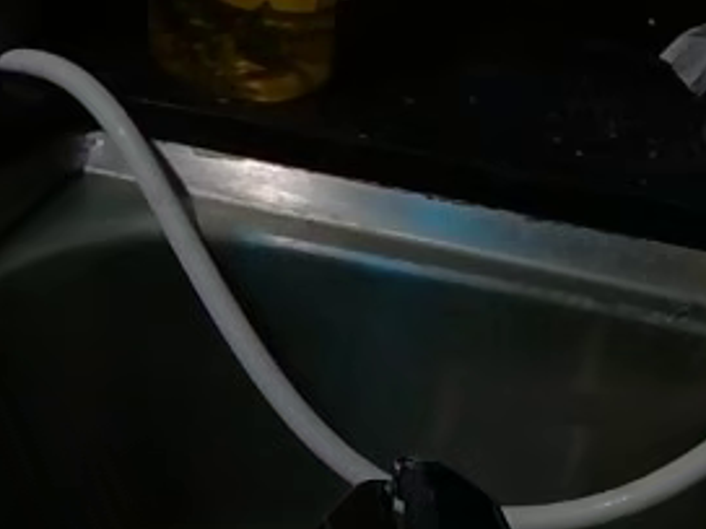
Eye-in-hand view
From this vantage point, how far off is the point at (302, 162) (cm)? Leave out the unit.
38.2
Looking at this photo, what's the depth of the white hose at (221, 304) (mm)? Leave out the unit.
364
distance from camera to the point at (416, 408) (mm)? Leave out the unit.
381
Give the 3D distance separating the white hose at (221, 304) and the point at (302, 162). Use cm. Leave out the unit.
6.0
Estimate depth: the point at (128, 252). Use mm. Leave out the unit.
372
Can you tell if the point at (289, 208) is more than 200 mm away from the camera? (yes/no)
Yes.
